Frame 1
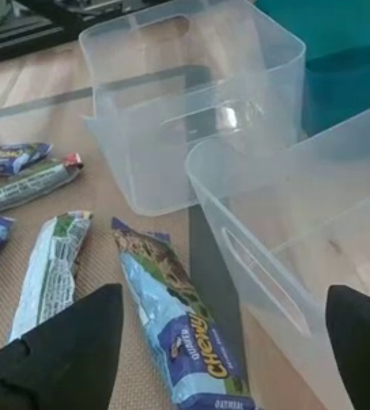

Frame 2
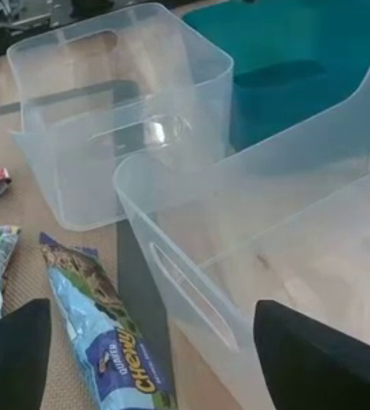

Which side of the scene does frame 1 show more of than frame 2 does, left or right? left
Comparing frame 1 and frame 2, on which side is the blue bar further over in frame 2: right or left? left
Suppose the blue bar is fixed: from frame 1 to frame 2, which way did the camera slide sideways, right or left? right
